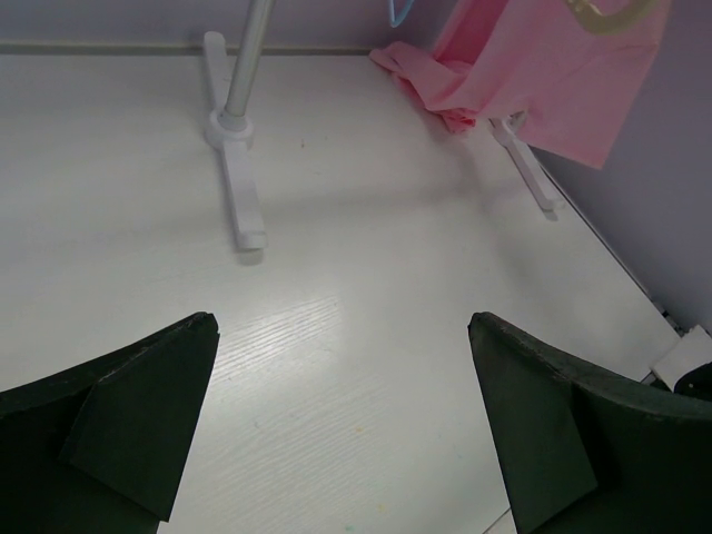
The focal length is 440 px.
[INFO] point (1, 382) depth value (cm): 33.4
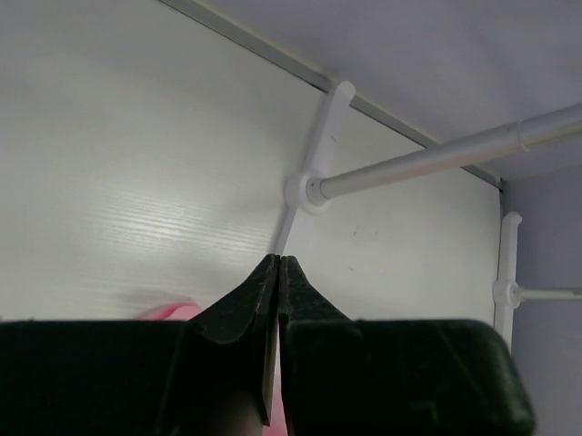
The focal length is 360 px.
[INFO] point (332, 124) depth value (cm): 48.0
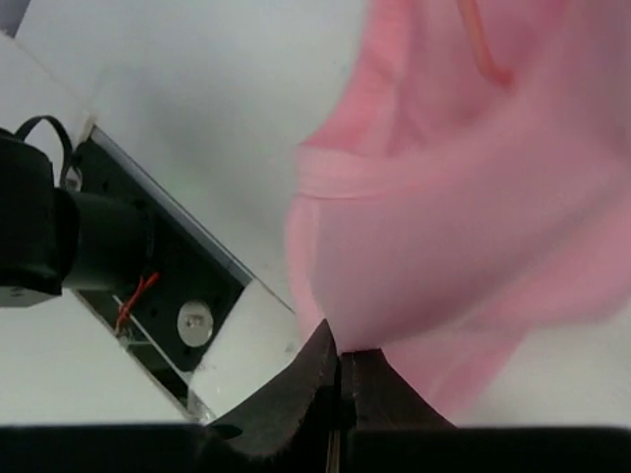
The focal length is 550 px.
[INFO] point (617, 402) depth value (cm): 22.3
